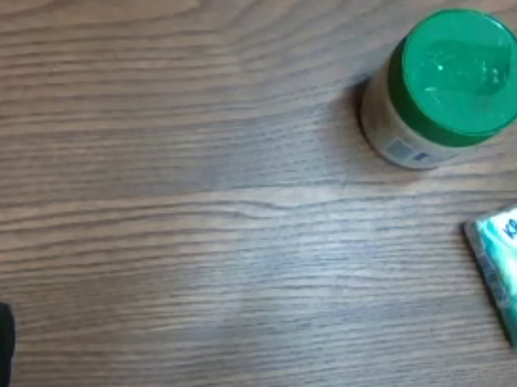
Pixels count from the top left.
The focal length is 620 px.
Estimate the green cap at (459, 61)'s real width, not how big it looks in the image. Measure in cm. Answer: approx. 6.9 centimeters
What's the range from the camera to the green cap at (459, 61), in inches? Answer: approx. 11.6 inches
